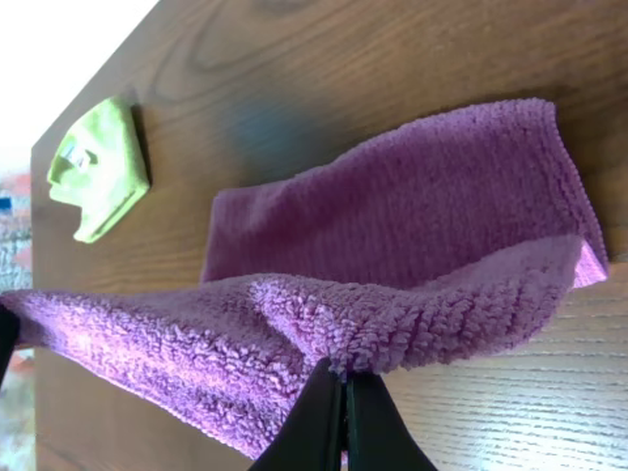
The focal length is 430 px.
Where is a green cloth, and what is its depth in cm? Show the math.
Location: (98, 181)
Edges: (73, 125), (125, 212)
Size in the image = √((125 − 73)² + (212 − 125)²) = 101 px
Real size ≈ 11.7 cm
Distance from the camera = focal length × real size ÷ size in the image = 430 × 11.7 ÷ 101 = 49.8 cm
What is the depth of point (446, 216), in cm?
21.8
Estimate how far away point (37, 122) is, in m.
0.799
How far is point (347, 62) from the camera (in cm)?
27.8
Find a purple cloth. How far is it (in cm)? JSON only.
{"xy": [472, 244], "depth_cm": 20.9}
